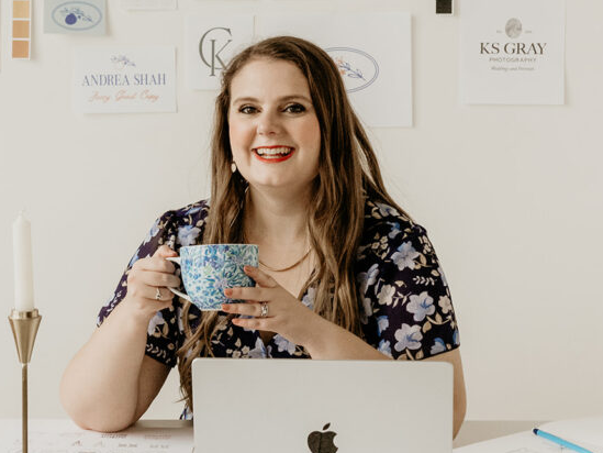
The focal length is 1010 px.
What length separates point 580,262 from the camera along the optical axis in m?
2.68

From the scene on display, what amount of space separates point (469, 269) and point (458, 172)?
0.84 ft

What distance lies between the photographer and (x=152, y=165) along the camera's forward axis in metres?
2.59

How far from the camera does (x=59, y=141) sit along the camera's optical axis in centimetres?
258

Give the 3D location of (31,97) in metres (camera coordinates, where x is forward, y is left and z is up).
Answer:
(2.56, 0.69, 0.33)

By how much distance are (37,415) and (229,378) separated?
5.23ft

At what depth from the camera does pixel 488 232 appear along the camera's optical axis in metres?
2.66

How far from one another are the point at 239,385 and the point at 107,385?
461 millimetres

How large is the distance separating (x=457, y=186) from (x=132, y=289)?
4.24 feet

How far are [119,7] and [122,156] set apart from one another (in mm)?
381

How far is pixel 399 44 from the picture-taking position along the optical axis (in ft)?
8.47

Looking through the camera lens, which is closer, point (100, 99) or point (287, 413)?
point (287, 413)

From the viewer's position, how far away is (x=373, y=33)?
8.47 feet

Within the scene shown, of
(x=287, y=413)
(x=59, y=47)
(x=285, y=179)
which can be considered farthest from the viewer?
(x=59, y=47)

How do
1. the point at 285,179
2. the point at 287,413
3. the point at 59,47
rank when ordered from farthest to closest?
the point at 59,47 → the point at 285,179 → the point at 287,413

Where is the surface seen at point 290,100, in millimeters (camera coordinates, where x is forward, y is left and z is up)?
(1874, 20, 233)

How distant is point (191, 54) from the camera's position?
256 centimetres

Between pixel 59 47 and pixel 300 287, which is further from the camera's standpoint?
pixel 59 47

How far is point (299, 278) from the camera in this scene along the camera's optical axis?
1876 millimetres

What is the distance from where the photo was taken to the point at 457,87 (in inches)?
103

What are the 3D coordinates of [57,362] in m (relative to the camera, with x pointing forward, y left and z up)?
(2.64, 0.64, -0.36)

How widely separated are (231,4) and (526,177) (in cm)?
87

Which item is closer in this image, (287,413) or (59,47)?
(287,413)
